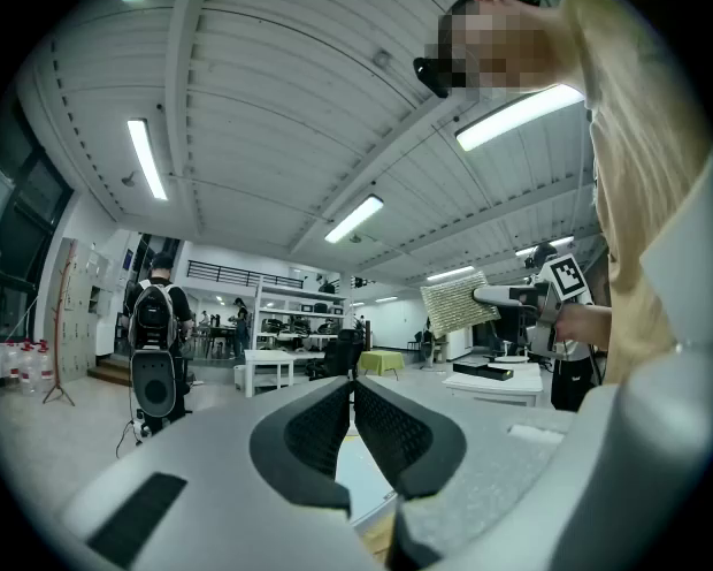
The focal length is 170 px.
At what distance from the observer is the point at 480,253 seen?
3843mm

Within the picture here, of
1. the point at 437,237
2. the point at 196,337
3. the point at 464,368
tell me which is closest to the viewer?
the point at 464,368

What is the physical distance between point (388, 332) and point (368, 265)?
298.0cm

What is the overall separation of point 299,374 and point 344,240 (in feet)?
9.35

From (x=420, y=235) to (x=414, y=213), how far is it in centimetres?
72.3

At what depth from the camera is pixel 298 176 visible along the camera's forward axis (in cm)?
188.7

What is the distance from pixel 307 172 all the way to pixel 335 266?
2.69 metres

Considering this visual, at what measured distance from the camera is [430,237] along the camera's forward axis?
10.327 feet

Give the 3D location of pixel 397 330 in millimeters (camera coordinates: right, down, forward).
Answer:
(1465, 1632, 6022)

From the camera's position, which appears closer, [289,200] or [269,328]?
[289,200]

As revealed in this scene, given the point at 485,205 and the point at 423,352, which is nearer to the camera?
the point at 485,205

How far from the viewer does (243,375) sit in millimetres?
2427

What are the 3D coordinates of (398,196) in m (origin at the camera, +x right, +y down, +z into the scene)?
(0.588, -1.254, 2.252)

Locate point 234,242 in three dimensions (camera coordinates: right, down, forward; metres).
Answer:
(-2.510, -0.896, 3.083)

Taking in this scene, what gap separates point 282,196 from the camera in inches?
86.40

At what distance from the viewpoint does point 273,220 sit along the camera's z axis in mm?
2721

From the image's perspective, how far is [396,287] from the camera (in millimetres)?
5520

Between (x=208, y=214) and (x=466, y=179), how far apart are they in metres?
3.99

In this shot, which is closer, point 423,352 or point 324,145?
point 324,145

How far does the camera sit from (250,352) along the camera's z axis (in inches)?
83.29

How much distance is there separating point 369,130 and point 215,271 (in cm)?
780.3

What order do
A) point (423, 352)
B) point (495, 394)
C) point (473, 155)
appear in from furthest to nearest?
point (423, 352), point (473, 155), point (495, 394)

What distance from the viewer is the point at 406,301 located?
6049 mm
